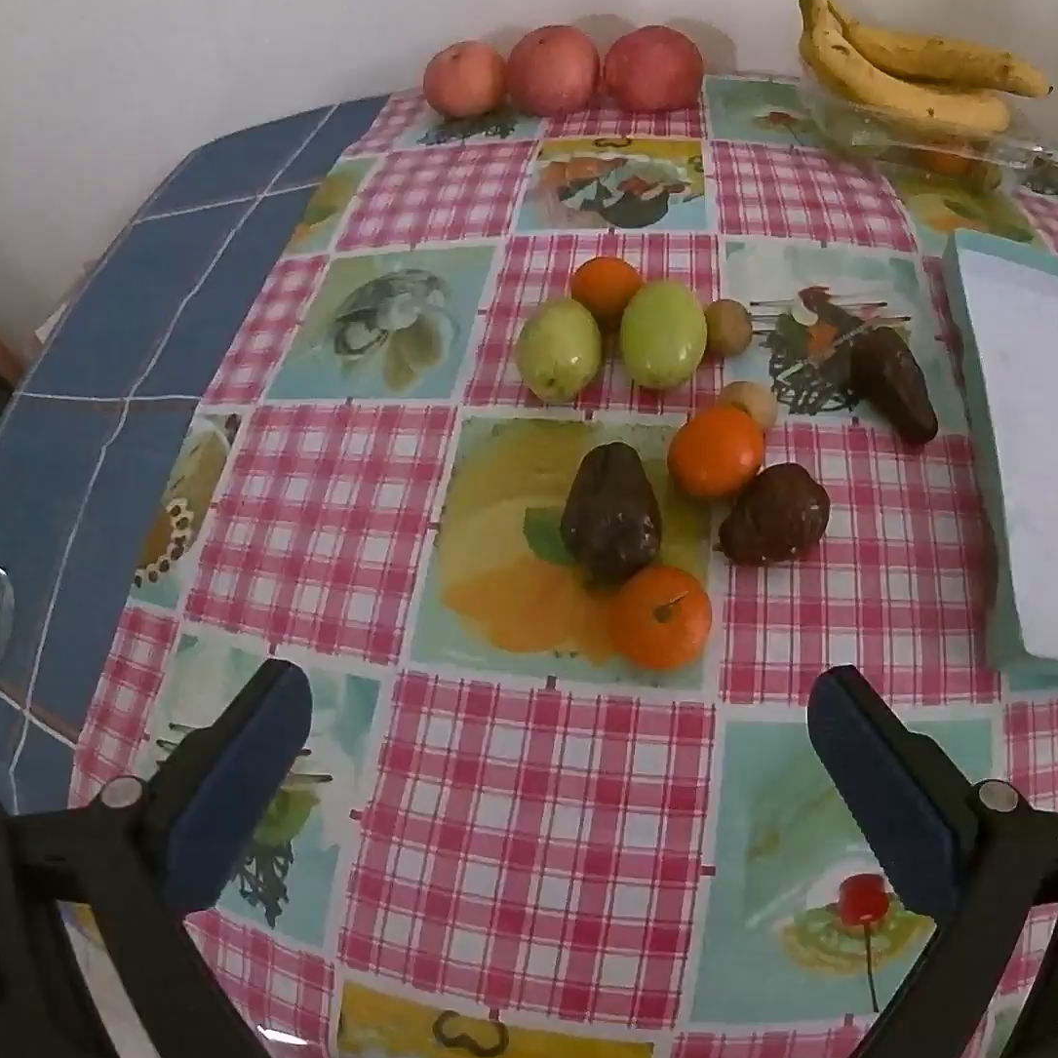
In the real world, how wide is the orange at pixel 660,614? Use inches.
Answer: Something like 1.4 inches.
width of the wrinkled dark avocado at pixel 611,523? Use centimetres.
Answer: Something like 3.7 centimetres.
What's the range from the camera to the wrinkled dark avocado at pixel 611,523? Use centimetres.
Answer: 21.5 centimetres, roughly.
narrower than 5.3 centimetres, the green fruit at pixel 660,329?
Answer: Yes.
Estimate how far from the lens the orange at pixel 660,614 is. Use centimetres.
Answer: It's about 19.8 centimetres away.
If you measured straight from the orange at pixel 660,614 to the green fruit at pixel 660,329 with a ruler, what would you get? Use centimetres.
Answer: I'd say 12.5 centimetres.
